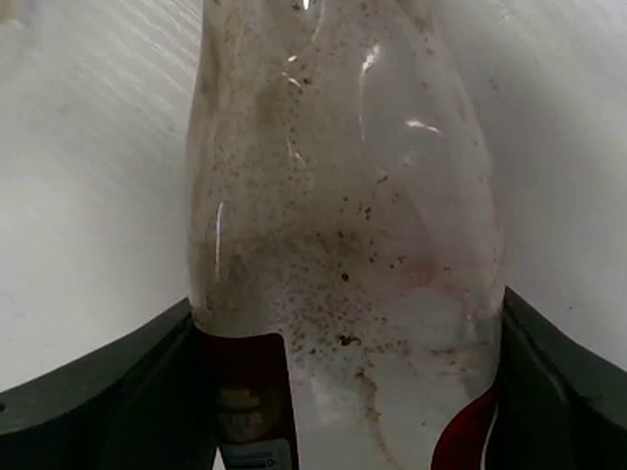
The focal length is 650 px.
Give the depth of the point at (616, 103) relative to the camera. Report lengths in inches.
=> 5 inches
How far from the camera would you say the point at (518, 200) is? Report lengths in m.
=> 0.15 meters
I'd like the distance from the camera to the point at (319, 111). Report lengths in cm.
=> 10 centimeters
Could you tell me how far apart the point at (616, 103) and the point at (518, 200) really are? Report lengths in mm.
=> 31 millimeters
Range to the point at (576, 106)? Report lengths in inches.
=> 5 inches
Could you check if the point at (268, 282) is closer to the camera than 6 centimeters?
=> nope
